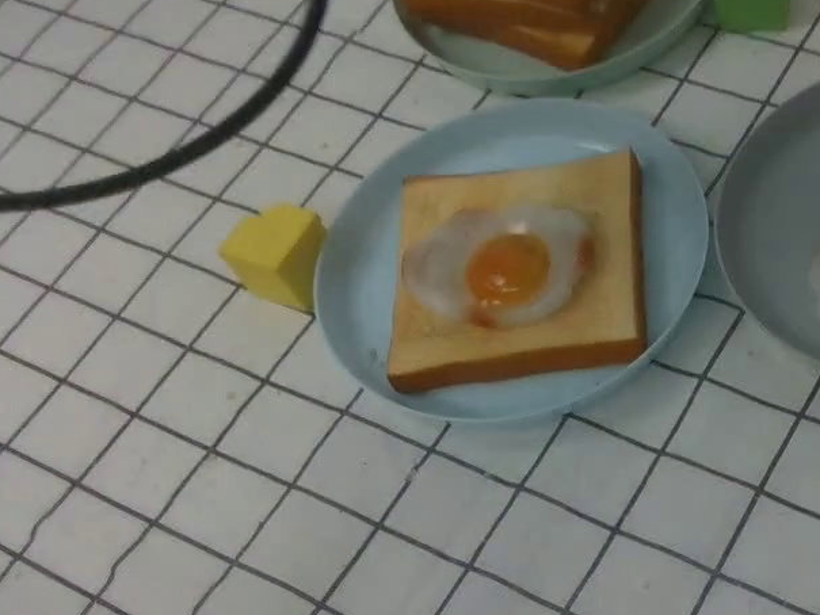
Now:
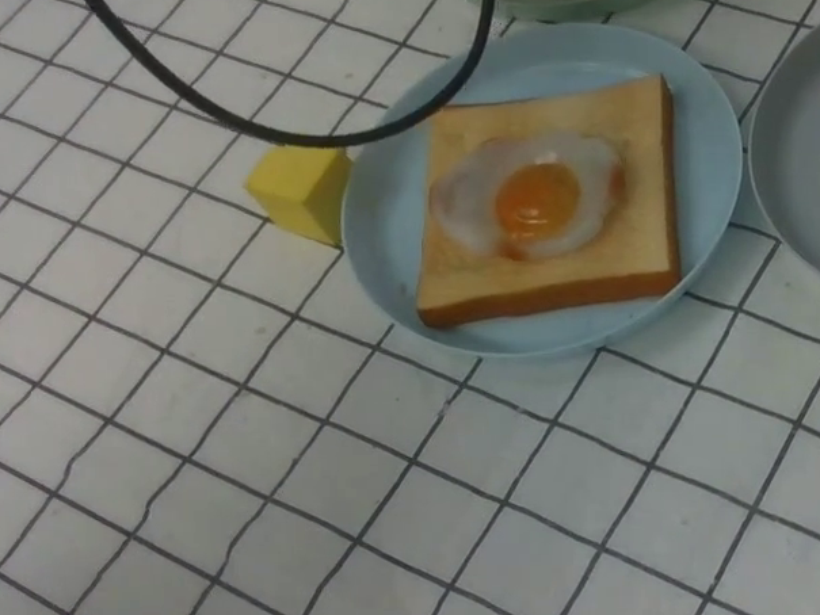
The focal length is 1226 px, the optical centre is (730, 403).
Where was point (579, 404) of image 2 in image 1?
[545, 469]
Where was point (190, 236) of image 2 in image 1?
[163, 301]
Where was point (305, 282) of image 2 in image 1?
[276, 347]
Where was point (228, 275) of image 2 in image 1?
[199, 340]
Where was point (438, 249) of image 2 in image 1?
[409, 316]
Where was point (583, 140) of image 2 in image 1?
[554, 211]
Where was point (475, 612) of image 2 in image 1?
out of view
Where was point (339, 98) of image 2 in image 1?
[315, 167]
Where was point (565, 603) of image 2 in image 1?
out of view
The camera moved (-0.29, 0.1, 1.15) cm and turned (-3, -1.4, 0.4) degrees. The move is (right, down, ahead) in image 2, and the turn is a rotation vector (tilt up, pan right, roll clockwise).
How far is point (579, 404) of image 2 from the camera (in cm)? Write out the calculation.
In image 1: (545, 469)
Lens distortion: small
With the camera's turn undone = (545, 469) rotated by (3, 1.4, -0.4) degrees = (576, 406)
Disparity in x = 576 - 579 = -3 px, too small to triangulate
Depth by eye: about 52.1 cm
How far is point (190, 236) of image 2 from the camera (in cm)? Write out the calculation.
In image 1: (163, 301)
Lens distortion: small
With the camera's turn undone = (163, 301) rotated by (3, 1.4, -0.4) degrees = (195, 241)
Disparity in x = 195 - 190 = 5 px, too small to triangulate
Depth by eye: about 60.6 cm
